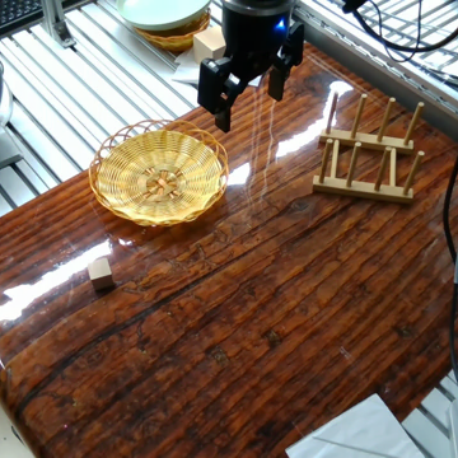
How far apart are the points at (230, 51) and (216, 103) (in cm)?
5.9
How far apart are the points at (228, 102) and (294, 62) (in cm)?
11.0
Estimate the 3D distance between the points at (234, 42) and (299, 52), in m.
0.116
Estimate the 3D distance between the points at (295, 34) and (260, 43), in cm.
8.8
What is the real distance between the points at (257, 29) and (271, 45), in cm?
2.6
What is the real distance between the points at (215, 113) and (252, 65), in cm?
7.7
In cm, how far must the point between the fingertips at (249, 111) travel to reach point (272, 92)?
4.4
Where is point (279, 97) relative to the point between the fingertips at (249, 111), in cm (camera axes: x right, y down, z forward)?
3.8, -2.0, 1.1
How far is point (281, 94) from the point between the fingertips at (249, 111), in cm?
4.7
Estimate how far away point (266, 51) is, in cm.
67.1
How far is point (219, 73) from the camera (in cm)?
63.5
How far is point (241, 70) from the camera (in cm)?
66.2
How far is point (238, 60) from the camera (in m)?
0.647
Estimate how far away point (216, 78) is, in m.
0.639
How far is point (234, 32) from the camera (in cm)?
62.2
